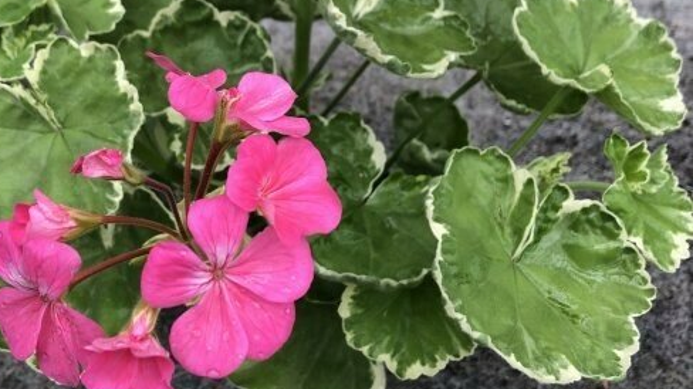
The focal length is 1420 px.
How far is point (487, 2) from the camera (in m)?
0.512
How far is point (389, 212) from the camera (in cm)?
46.8
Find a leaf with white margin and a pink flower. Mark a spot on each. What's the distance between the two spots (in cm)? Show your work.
Leaf with white margin: pixel (536, 270), depth: about 42.7 cm
Pink flower: pixel (226, 288), depth: about 35.0 cm
Gap in the image plane: about 9.0 cm
Depth gap = 42.7 - 35.0 = 7.7 cm
Distance = sqrt(gap in the image plane^2 + depth gap^2) = sqrt(9.0^2 + 7.7^2) = 11.8 cm
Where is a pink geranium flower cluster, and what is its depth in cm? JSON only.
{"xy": [179, 253], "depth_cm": 34.6}
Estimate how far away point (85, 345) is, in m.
0.354
